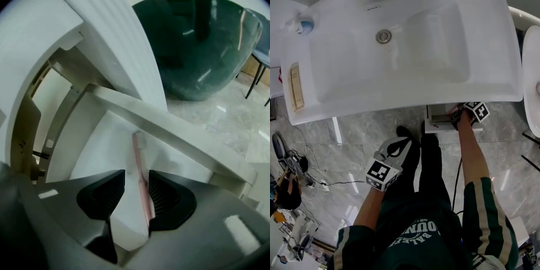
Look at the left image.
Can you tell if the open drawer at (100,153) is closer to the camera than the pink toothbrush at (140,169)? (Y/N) N
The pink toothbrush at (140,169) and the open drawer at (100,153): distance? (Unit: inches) 3.0
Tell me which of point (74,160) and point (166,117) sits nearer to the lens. point (166,117)
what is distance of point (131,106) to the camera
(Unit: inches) 2.9
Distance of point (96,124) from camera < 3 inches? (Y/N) N
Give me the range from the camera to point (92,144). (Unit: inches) 5.7
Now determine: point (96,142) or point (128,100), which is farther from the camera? point (96,142)
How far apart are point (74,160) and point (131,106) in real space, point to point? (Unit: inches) 6.3
